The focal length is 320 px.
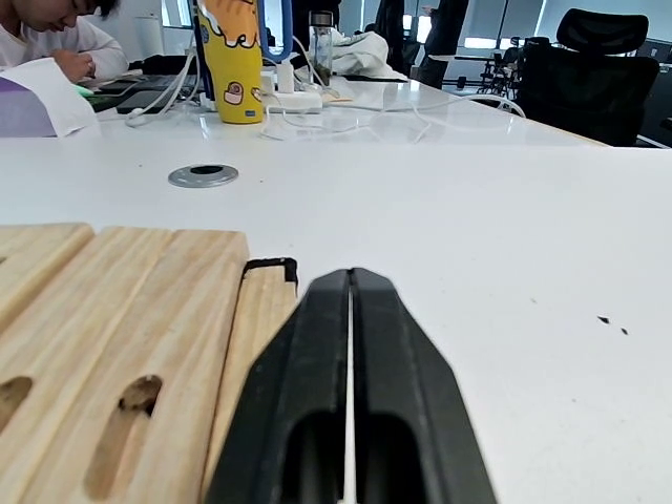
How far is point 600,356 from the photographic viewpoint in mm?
147

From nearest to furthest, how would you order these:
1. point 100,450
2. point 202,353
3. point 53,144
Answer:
point 100,450
point 202,353
point 53,144

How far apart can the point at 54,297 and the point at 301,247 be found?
125mm

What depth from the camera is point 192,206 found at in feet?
0.847

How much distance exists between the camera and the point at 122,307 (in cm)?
12.1

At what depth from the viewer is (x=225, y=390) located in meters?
0.102

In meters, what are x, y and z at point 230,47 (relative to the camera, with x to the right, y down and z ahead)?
(-0.158, -0.313, 0.457)

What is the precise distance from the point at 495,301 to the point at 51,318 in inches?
7.75

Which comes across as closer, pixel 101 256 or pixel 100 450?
pixel 100 450

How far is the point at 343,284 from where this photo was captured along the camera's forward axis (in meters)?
0.085

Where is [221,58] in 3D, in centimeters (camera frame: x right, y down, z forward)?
(-17.4, -30.3, 46.4)

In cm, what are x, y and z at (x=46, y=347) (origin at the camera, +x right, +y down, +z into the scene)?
(-9.6, 2.6, 10.4)

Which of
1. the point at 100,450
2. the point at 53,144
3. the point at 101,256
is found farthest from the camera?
the point at 53,144

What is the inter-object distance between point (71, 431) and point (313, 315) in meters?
0.071

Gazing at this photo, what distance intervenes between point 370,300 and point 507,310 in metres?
0.125

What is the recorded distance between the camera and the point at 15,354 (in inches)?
3.96

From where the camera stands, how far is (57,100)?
42.0 centimetres

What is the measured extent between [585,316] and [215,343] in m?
0.181

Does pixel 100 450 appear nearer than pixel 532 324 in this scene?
Yes

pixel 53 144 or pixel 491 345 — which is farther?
pixel 53 144

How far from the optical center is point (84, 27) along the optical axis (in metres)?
0.920

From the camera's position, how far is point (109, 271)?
13.8 centimetres

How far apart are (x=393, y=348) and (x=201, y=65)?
61.1 cm
